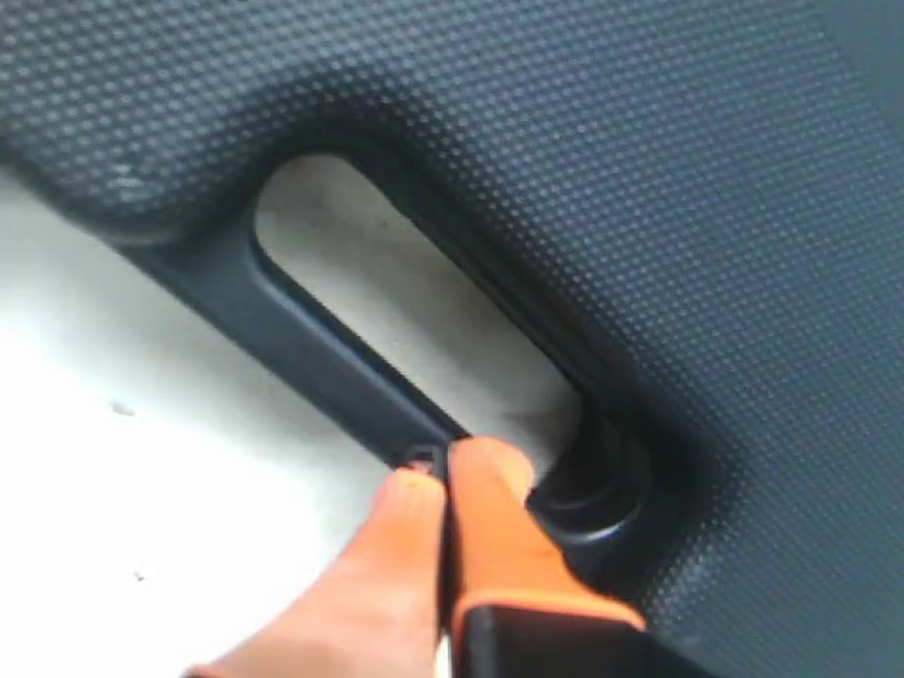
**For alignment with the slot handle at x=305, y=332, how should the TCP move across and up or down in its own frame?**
23 mm to the left, 28 mm up

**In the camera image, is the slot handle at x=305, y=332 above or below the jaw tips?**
above

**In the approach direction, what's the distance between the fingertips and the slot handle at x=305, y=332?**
5 mm

